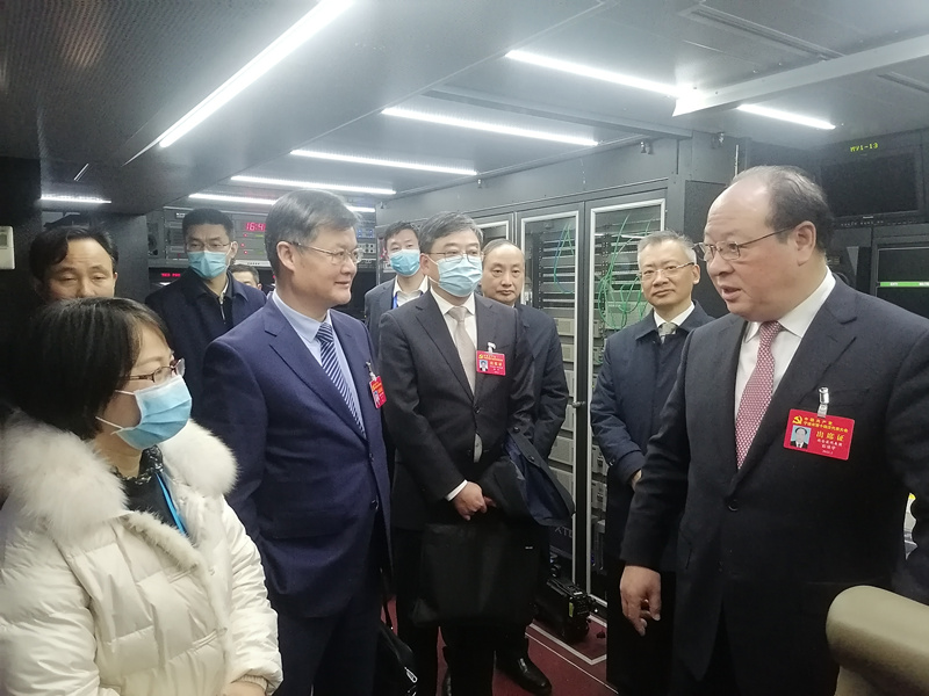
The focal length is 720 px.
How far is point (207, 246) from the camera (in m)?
2.55
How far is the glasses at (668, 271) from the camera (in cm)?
223.5
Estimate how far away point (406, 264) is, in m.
2.84
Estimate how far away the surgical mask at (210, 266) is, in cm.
254.0
